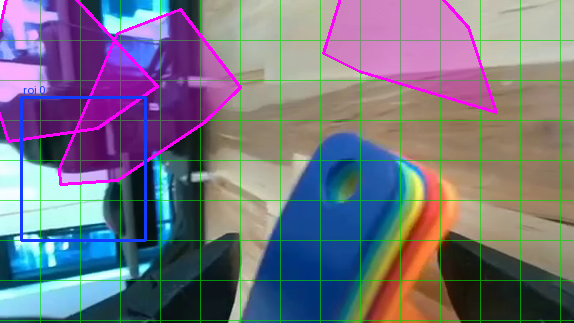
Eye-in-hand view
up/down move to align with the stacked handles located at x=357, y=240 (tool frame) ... Up 1.8cm.
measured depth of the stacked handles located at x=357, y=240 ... 7.7cm.
